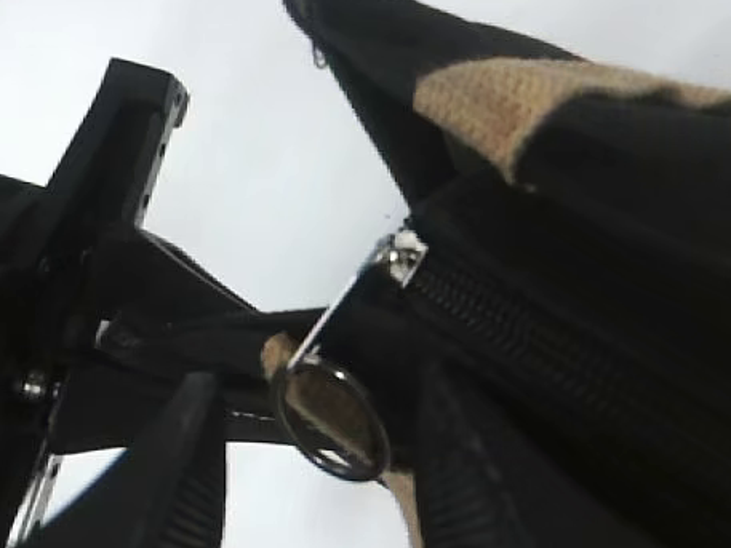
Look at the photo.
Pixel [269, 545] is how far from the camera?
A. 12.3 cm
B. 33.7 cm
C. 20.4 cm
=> B
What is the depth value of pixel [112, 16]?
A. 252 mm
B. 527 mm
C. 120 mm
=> B
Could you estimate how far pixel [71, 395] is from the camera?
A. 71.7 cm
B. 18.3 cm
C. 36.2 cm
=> B
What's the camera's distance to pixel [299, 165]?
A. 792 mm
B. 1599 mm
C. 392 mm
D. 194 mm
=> C
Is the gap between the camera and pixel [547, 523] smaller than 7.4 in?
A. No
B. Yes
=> B
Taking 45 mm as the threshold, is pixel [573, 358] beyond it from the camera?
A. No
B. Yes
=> B
